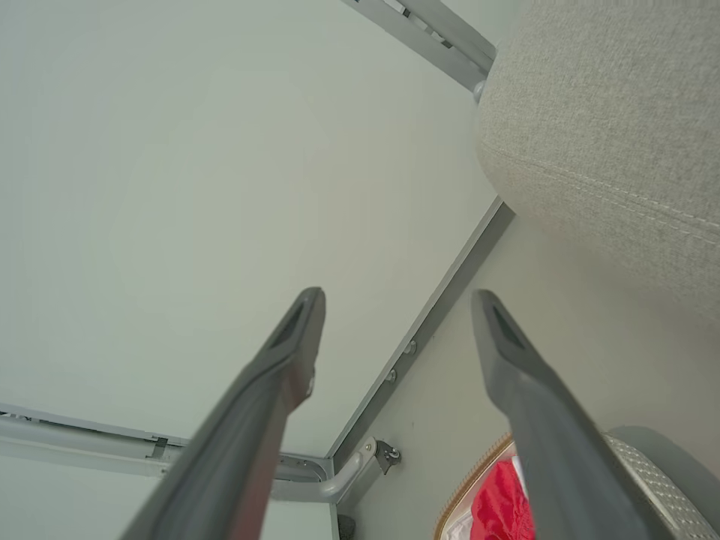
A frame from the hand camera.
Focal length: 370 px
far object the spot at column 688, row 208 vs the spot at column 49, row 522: the spot at column 49, row 522
